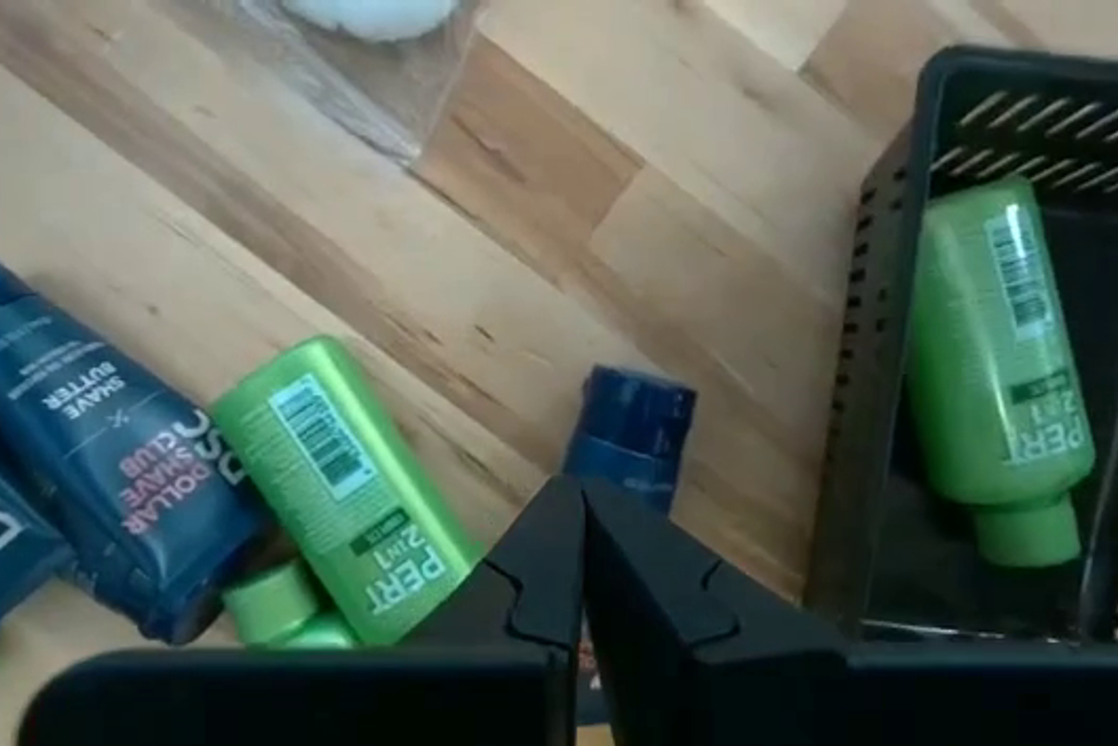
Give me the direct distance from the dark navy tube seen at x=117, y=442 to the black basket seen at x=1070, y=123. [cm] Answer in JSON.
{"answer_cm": 24}
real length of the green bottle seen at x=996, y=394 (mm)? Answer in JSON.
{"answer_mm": 97}
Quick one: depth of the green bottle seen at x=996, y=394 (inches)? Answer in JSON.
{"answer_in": 7}
